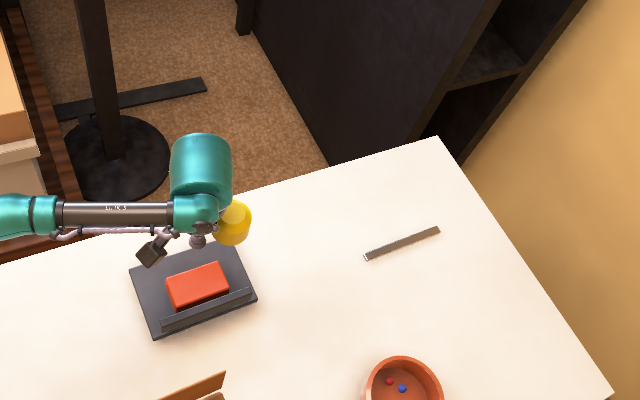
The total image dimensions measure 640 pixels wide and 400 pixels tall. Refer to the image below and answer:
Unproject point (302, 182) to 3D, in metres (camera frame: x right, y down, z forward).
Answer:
(-0.035, -0.035, 1.078)

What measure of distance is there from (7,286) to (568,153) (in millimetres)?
1406

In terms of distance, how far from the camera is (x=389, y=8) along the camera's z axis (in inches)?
55.72

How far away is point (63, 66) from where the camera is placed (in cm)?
197.0

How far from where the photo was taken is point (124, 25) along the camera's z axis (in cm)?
214.1

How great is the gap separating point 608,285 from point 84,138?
169.1cm

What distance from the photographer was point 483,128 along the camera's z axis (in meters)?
1.708

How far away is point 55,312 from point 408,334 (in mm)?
586

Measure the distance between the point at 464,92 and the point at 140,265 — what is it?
3.914ft

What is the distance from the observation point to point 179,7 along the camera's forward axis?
7.419 ft

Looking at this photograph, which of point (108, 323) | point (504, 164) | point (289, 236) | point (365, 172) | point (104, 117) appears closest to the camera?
point (108, 323)

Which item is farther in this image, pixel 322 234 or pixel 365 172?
pixel 365 172

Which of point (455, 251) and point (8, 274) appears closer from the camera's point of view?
point (8, 274)

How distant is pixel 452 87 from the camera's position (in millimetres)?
1378

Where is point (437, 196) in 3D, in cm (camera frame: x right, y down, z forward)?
(24.7, -0.7, 113.5)

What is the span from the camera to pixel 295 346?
90.2 cm

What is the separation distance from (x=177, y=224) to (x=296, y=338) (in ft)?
1.354

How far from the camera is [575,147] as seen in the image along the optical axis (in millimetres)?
1507

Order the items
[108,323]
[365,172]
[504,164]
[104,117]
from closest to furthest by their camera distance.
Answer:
[108,323] → [365,172] → [104,117] → [504,164]

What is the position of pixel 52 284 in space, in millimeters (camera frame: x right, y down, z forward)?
(-431, 136, 868)

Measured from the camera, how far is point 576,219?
5.162ft

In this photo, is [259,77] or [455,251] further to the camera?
[259,77]

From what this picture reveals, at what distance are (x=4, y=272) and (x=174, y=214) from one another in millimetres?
469
